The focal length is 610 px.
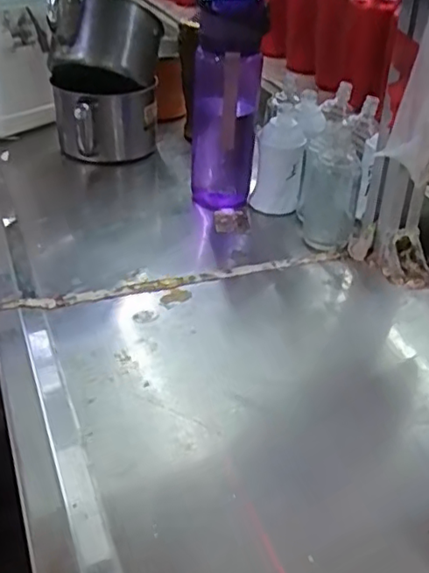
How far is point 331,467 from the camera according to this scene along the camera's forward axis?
52.1 cm

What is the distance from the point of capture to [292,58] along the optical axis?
109.8cm

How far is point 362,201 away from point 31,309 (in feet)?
1.128

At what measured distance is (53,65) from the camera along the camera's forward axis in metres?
0.742

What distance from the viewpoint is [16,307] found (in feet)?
1.703

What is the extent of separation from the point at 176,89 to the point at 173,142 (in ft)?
0.233

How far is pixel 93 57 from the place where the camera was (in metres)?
0.711

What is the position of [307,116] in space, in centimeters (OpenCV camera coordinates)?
(10.5, -19.0, 68.3)

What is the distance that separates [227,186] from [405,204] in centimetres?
20.5

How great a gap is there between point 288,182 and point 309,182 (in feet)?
0.101

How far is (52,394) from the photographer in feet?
1.487

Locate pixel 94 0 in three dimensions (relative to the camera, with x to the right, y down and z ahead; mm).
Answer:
(-140, -337, 735)

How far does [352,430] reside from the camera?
1.726 ft

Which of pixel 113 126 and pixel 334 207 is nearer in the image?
pixel 334 207

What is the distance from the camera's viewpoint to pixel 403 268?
60.2 centimetres

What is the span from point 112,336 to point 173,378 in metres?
0.070

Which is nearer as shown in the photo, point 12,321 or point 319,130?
point 12,321

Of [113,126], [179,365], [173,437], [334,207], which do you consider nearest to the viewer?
[173,437]

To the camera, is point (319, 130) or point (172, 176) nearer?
point (319, 130)

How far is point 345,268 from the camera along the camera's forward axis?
0.627 meters

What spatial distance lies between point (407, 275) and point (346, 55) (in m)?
0.510

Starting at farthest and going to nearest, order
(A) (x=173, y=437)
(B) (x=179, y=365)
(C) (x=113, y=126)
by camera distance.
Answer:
(C) (x=113, y=126), (B) (x=179, y=365), (A) (x=173, y=437)

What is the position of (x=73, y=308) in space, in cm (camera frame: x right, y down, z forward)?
(-12.4, 2.0, 53.8)
